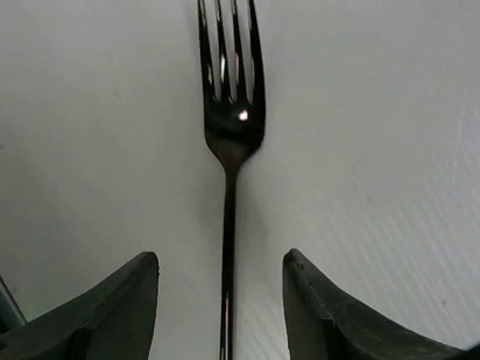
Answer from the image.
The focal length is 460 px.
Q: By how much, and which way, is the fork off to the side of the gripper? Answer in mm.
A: Right by 5 mm.
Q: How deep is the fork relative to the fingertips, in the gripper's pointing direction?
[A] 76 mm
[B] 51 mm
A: B
